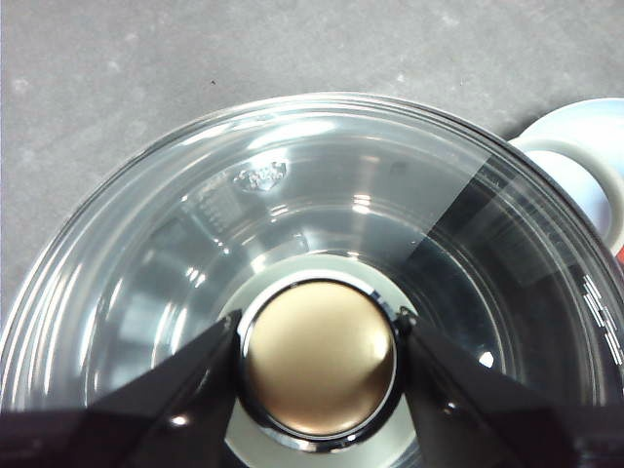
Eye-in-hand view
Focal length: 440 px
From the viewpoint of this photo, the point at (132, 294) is 0.179 meters away.
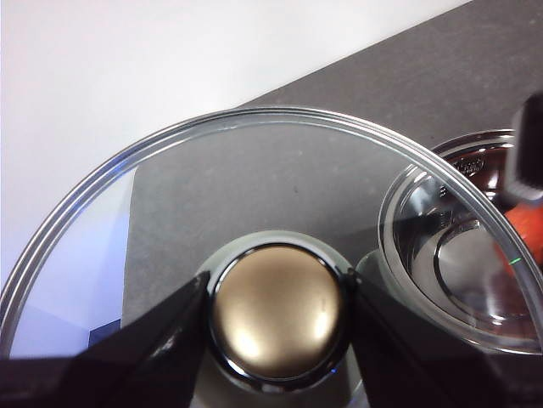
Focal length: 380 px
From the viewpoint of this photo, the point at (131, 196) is 0.830 meters away.
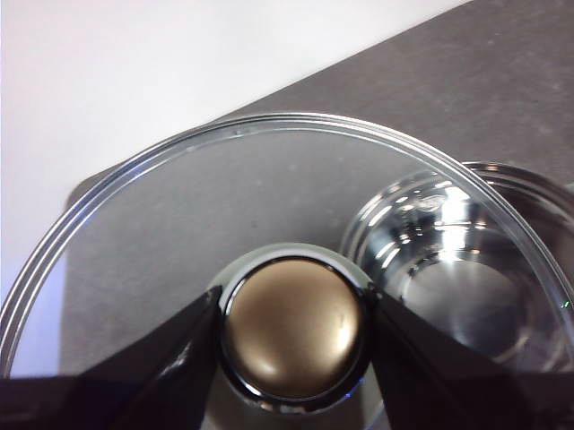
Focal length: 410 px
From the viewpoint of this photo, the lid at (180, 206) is 0.720 meters away.
